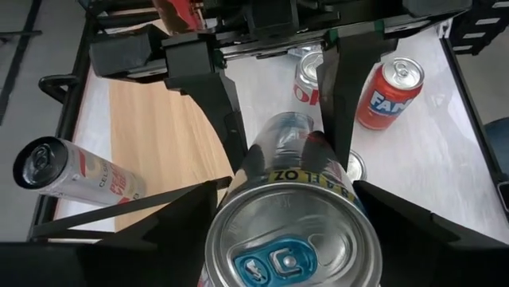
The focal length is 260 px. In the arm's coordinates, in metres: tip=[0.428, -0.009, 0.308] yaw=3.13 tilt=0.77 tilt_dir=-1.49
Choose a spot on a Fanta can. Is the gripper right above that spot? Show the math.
Fanta can: at (390, 91)
Going straight down, the gripper lands at: (280, 191)
Error right in the image ≈ 0.151 m
Error up in the image ≈ 0.177 m
Image right, in the arm's axes = (cos(yaw), sin(yaw)) = (cos(3.13), sin(3.13)) = (-1.000, 0.012)
Image up, in the arm's axes = (-sin(yaw), cos(yaw)) = (-0.012, -1.000)
Move = error right × image right + error up × image up = 0.151 × (-1.000, 0.012) + 0.177 × (-0.012, -1.000) = (-0.153, -0.175) m
Goal = tip + move = (0.428, -0.009) + (-0.153, -0.175) = (0.275, -0.184) m
Distance to move = √((-0.153)² + (-0.175)²) = 0.232 m
Lined up (within 0.02 m)? 0.232 ≥ 0.02, so no
